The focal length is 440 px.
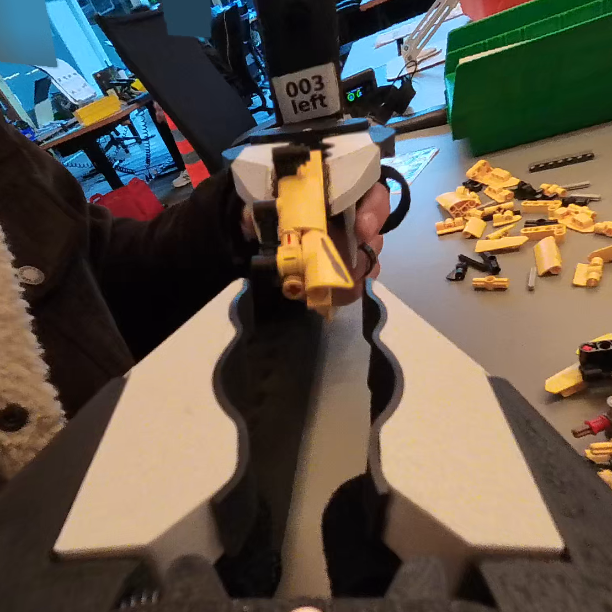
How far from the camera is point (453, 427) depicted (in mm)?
79

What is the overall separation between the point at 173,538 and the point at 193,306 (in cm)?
35.4

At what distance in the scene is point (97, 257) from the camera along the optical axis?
41.0cm

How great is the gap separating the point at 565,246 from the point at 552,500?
321 mm

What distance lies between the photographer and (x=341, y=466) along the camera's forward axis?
248 mm

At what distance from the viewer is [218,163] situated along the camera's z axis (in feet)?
3.626

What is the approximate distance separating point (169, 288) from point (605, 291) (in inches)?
13.22

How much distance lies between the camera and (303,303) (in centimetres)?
37.6

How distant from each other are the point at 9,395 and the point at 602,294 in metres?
0.344

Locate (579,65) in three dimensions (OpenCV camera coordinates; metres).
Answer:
(0.266, -0.231, 0.442)

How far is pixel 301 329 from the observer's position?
0.348m

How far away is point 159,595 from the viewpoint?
0.211 feet

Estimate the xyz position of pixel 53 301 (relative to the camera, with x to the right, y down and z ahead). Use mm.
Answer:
(-162, -2, 289)

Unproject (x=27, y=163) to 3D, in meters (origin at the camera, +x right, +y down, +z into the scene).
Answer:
(-0.179, -0.090, 0.296)

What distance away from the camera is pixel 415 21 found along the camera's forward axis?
1.558m

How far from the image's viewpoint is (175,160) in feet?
11.926
